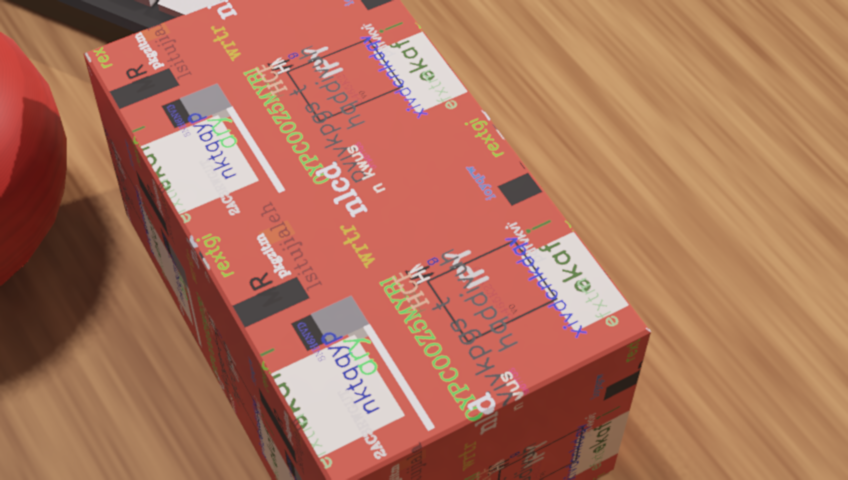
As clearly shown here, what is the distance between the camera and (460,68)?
17.64 inches

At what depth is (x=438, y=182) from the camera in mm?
336

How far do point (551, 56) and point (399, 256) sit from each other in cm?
14.8

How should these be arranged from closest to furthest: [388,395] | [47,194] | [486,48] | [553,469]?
[388,395]
[553,469]
[47,194]
[486,48]

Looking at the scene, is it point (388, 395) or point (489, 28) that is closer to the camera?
point (388, 395)

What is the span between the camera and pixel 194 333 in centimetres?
38.6

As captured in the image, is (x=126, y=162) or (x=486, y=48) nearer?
(x=126, y=162)

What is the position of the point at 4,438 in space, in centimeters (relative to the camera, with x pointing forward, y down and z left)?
(37.4, 5.1, 10.8)

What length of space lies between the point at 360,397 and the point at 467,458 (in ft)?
0.096

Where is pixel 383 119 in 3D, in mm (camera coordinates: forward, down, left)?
(346, -29, 10)

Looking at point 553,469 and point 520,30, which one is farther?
point 520,30

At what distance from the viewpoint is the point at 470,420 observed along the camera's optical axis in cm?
30.1

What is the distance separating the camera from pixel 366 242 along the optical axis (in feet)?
1.069

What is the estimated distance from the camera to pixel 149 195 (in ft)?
1.166

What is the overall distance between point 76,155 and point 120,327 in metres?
0.062

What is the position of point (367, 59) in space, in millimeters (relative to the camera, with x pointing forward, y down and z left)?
(357, -45, 14)

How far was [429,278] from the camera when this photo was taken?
1.052 ft

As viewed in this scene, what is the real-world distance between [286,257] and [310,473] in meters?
0.049

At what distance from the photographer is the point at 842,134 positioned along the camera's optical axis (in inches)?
17.12

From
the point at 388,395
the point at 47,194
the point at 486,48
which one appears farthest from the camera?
the point at 486,48

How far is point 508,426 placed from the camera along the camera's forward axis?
0.313 m

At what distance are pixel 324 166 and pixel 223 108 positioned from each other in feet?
0.100

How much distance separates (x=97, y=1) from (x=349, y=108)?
5.20 inches
